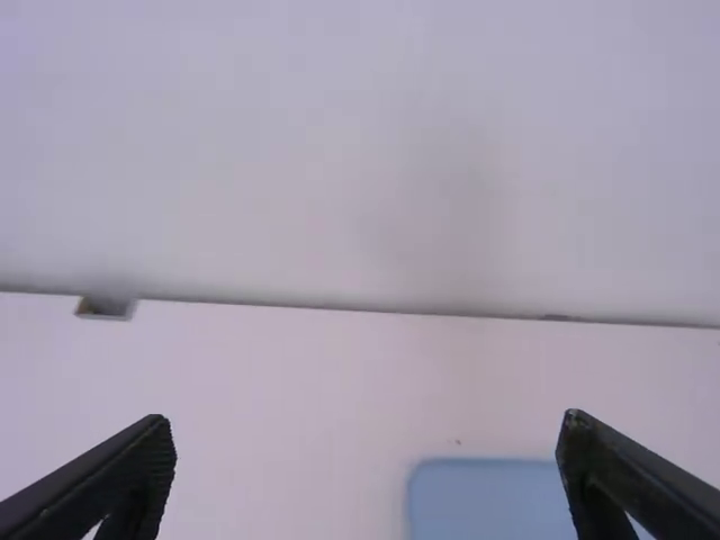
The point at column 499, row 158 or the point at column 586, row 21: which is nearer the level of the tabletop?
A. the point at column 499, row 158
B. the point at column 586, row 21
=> A. the point at column 499, row 158
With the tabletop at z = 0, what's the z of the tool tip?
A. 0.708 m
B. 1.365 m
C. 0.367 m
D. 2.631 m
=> C. 0.367 m
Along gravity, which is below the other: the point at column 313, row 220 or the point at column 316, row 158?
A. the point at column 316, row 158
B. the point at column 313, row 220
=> B. the point at column 313, row 220
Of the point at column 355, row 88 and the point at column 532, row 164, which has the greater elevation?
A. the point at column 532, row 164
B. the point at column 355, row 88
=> B. the point at column 355, row 88
